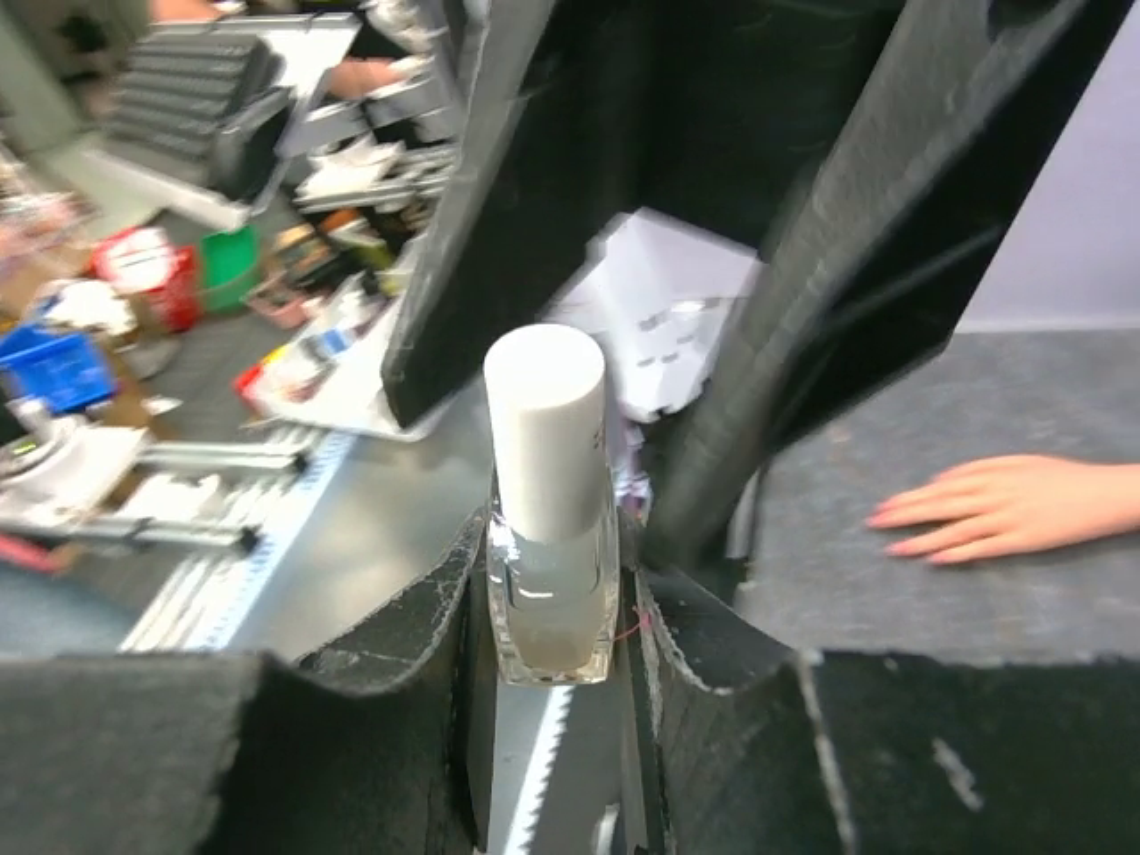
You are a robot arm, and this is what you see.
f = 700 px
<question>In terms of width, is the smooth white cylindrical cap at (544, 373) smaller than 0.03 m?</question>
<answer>Yes</answer>
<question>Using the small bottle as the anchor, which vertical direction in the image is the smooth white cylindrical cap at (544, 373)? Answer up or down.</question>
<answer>up</answer>
